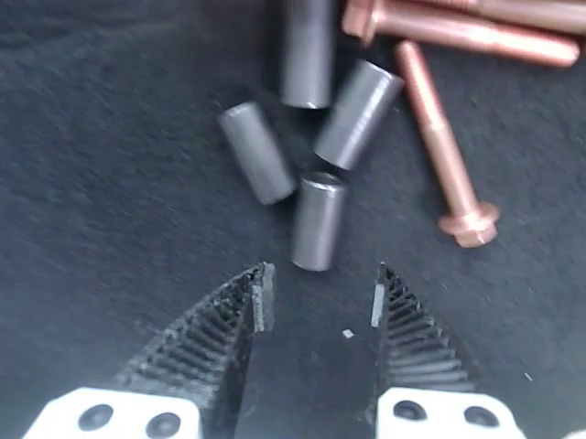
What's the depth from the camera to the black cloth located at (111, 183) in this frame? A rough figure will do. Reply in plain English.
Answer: Roughly 18 centimeters.
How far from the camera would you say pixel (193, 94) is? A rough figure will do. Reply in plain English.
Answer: 16 centimeters.
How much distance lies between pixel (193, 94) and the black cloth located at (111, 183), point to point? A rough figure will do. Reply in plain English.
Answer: ~6 centimeters
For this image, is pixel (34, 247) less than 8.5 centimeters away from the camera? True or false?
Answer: False
